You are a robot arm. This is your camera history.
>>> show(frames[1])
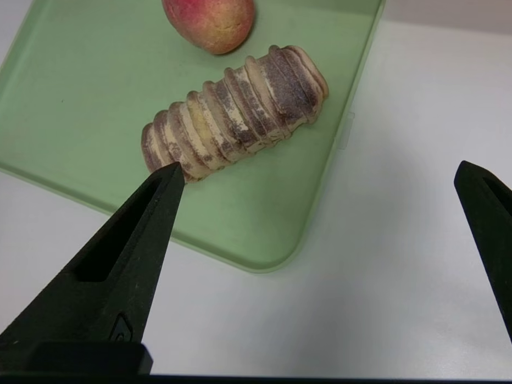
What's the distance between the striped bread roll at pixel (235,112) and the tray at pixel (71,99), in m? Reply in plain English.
That's roughly 0.211 m.
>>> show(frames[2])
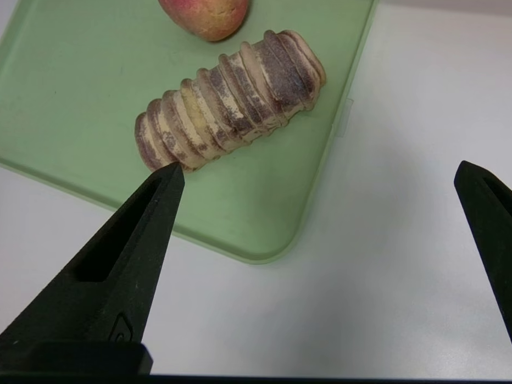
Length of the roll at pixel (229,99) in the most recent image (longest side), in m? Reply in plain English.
Roughly 0.149 m at its longest.
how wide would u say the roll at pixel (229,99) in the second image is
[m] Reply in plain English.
It measures about 0.064 m.
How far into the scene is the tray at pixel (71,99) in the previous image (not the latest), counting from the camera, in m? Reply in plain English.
I'd estimate 0.358 m.
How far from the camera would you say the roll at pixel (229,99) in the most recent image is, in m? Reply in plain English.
Maybe 0.251 m.
